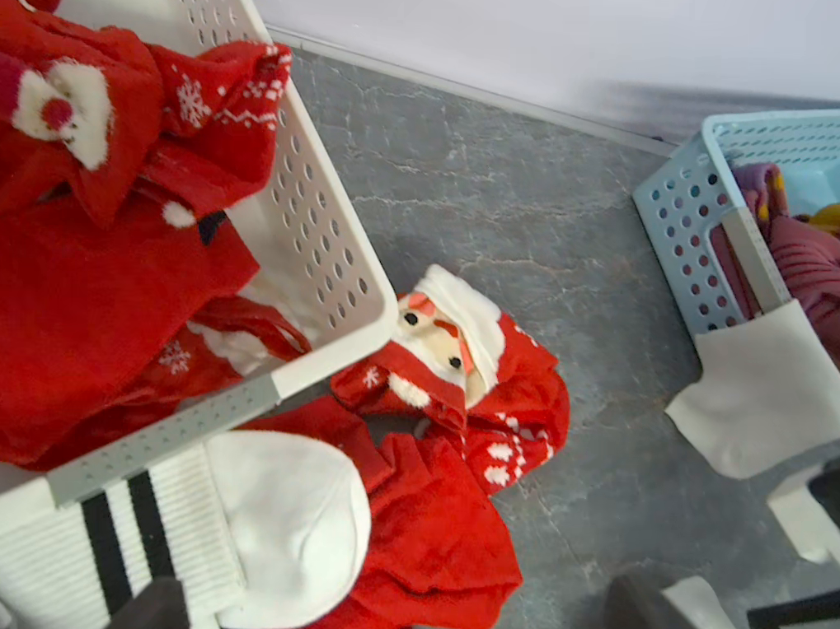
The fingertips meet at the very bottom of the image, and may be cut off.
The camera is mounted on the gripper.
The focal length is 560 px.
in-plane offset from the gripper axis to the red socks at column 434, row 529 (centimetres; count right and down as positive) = [2.4, 12.9]
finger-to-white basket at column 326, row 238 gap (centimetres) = 19.5
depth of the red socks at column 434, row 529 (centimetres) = 27.1
